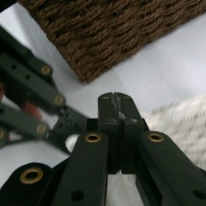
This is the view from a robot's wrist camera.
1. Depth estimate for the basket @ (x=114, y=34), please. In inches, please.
approx. 6.9 inches
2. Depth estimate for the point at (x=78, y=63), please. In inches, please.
approx. 7.2 inches
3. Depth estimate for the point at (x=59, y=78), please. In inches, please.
approx. 9.1 inches
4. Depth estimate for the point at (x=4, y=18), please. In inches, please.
approx. 13.1 inches
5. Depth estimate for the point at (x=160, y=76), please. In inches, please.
approx. 7.6 inches
